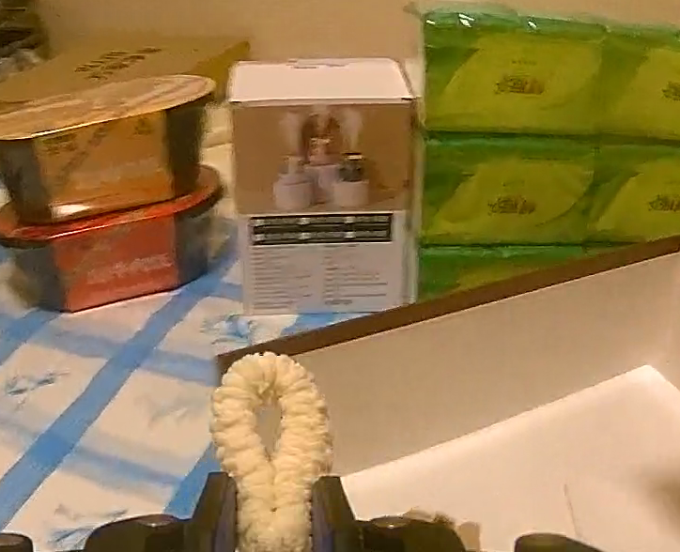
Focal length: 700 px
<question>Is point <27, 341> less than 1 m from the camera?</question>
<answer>yes</answer>
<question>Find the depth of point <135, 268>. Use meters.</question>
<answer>0.578 m</answer>
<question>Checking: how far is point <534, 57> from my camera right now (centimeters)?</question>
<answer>45.1 cm</answer>
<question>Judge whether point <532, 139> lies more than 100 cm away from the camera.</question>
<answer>no</answer>
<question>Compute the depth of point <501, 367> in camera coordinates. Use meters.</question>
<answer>0.430 m</answer>
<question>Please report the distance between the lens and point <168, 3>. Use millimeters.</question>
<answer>1141 mm</answer>
